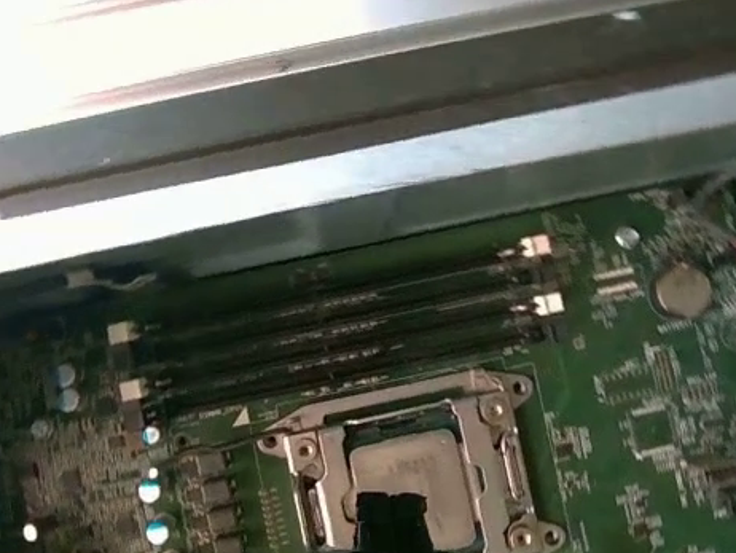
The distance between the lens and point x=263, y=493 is 9.0 inches.
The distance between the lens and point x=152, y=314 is 9.1 inches.
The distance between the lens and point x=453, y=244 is 9.3 inches.
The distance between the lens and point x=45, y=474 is 9.0 inches.
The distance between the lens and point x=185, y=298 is 9.2 inches.
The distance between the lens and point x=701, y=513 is 9.3 inches.
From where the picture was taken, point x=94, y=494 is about 9.0 inches away.
